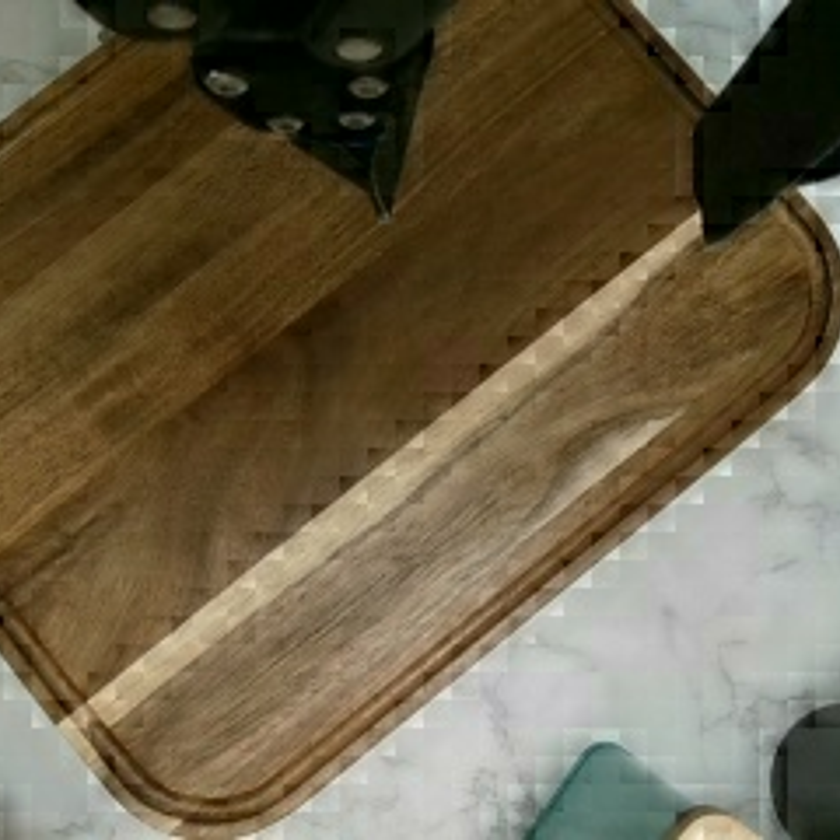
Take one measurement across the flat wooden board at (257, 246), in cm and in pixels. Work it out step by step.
Actual size ≈ 31.5 cm
Edges: (101, 51), (543, 603)
Apparent size = √((543 - 101)² + (603 - 51)²) = 707 px
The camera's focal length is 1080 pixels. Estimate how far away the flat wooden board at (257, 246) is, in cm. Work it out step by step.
Distance from the camera = focal length × actual size / apparent size = 1080 × 31.5 / 707 = 48.1 cm
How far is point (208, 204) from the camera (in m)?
0.482
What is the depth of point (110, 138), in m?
0.486
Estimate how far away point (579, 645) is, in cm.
46.3
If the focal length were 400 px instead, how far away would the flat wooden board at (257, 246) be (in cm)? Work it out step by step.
Distance from the camera = focal length × actual size / apparent size = 400 × 31.5 / 707 = 17.8 cm
